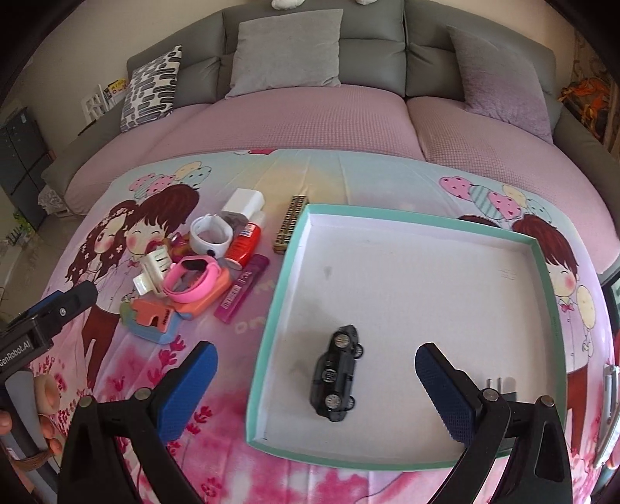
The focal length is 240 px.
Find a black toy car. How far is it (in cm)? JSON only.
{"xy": [338, 374], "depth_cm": 15.4}
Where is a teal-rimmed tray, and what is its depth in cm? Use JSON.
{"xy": [287, 279], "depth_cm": 21.4}
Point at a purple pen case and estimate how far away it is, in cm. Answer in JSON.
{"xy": [242, 289], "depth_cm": 23.0}
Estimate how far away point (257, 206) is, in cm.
28.3
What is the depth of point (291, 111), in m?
0.49
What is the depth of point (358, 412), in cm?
16.4
